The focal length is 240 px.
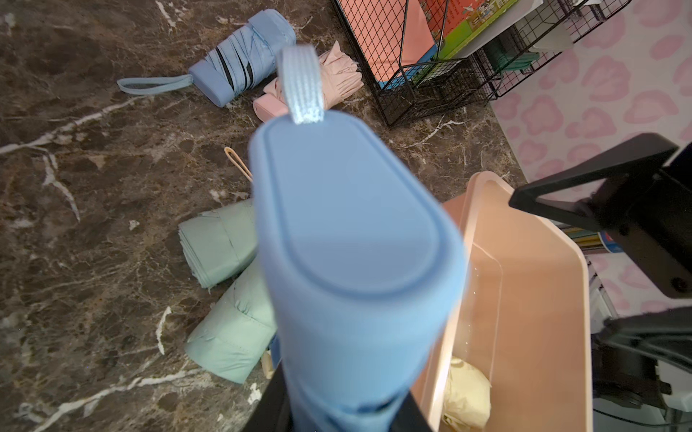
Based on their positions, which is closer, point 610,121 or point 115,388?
point 115,388

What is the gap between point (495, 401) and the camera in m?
0.327

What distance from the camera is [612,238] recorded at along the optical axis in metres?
0.168

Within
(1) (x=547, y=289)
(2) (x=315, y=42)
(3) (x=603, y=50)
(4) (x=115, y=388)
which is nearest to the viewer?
(4) (x=115, y=388)

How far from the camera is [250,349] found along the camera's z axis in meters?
0.236

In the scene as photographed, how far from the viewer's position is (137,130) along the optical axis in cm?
27.9

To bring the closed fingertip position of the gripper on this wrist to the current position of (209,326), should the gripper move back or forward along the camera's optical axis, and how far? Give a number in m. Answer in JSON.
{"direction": "forward", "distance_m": 0.132}

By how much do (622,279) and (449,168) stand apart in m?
0.512

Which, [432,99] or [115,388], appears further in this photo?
[432,99]

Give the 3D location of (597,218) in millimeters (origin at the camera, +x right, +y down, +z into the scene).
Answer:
(183, 2, 169)

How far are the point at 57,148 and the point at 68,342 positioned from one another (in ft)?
0.591

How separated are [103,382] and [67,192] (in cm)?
17.7

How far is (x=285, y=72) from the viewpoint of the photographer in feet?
0.245

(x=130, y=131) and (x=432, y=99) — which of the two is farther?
(x=432, y=99)

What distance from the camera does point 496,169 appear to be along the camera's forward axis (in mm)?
544

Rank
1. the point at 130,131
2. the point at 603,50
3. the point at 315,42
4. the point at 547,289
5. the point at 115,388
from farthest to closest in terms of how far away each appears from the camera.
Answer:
the point at 603,50 → the point at 315,42 → the point at 547,289 → the point at 130,131 → the point at 115,388

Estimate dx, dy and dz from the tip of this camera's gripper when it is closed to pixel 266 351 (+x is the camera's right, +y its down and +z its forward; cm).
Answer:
(-7.7, 8.6, 16.5)

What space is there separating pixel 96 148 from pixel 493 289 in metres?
0.567

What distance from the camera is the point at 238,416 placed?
25.5 cm

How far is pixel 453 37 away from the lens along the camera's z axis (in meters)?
0.423

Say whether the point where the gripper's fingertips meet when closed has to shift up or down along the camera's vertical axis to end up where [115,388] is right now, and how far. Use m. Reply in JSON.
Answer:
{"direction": "down", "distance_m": 0.101}

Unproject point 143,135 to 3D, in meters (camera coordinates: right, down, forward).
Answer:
(-0.225, -0.087, 0.281)

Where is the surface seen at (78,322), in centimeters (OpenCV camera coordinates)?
(-24.2, 9.3, 22.4)

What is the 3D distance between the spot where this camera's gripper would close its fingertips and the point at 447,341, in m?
0.162

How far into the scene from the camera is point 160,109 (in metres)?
0.294

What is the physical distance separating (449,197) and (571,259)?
190mm
